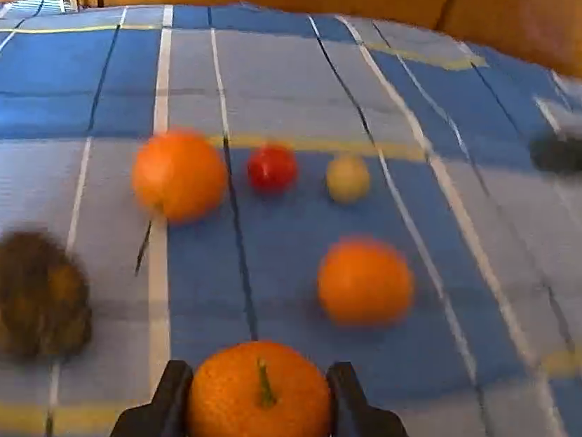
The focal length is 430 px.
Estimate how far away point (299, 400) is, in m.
0.10
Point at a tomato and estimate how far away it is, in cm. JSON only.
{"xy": [272, 167], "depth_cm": 20.8}
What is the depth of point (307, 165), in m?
0.24
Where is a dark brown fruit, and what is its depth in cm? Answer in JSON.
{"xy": [30, 297], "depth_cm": 13.3}
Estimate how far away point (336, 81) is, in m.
0.30
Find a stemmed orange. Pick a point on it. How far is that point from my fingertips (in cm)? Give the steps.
Where the fingertips would meet: pixel (256, 371), depth ≈ 13.1 cm
Stemmed orange: pixel (259, 413), depth ≈ 9.2 cm
Forward = object depth - fingertip depth = 9.2 - 13.1 = -3.9 cm
Right of the fingertips ≈ 0.1 cm
Down from the fingertips ≈ -0.1 cm
Distance = √(forward² + right² + down²) = √((-3.9)² + 0.1² + (-0.1)²) = 3.9 cm
